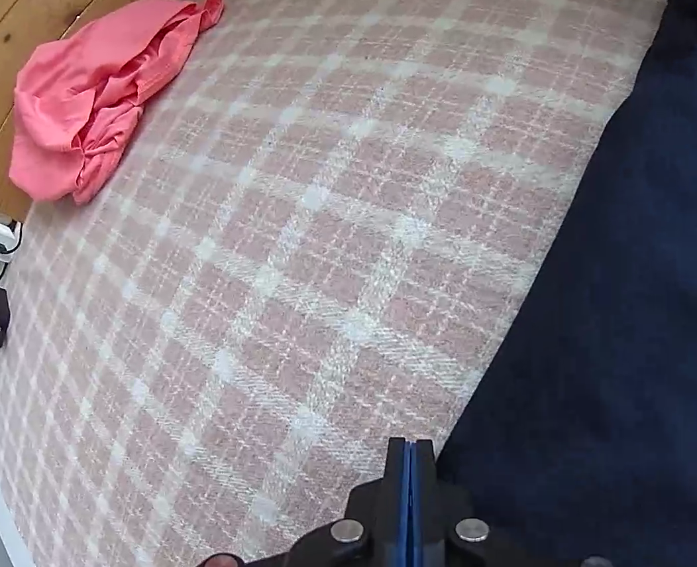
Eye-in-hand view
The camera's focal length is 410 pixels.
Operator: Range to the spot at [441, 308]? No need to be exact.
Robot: 162 millimetres.
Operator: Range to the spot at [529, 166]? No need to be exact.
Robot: 165 millimetres.
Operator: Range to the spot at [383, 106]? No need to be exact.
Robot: 210 millimetres.
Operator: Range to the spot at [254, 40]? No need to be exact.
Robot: 298 millimetres.
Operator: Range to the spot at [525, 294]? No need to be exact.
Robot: 149 millimetres.
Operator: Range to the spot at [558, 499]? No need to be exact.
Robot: 109 millimetres.
